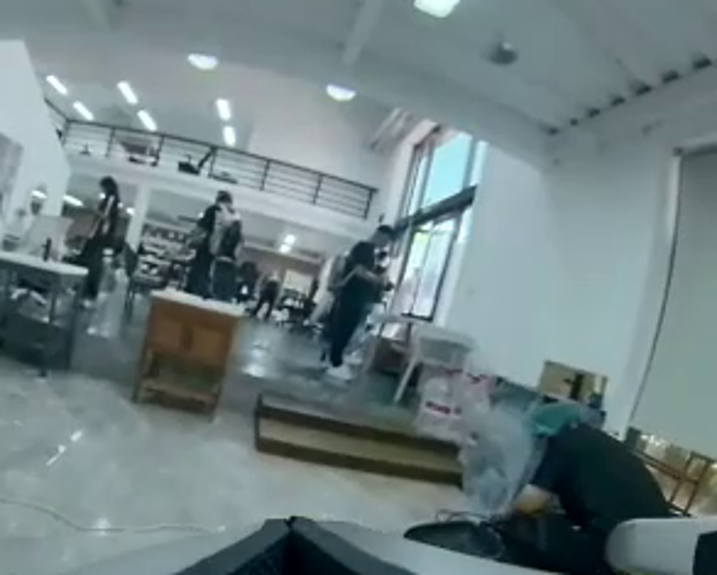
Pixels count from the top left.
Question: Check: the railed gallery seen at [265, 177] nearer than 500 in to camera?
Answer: yes

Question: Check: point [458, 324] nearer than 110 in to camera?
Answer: no

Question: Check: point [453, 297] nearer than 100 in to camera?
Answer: no

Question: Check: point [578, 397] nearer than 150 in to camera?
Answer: yes

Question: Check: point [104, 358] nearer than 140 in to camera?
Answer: yes

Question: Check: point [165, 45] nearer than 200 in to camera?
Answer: yes

